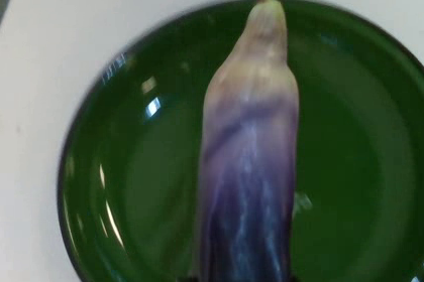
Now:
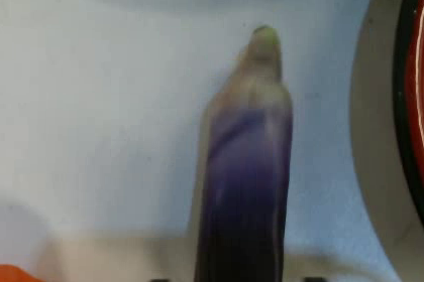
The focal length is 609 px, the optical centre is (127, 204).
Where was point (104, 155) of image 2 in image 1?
out of view
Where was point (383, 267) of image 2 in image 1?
out of view
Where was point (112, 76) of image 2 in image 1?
out of view
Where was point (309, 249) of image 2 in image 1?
out of view
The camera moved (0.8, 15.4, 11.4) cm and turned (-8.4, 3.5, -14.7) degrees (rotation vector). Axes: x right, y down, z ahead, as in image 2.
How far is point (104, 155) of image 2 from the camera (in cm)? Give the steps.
In image 1: out of view, so can't triangulate
Depth ≈ 24.7 cm
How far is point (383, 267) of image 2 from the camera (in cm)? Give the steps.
In image 1: out of view, so can't triangulate
Depth ≈ 22.4 cm
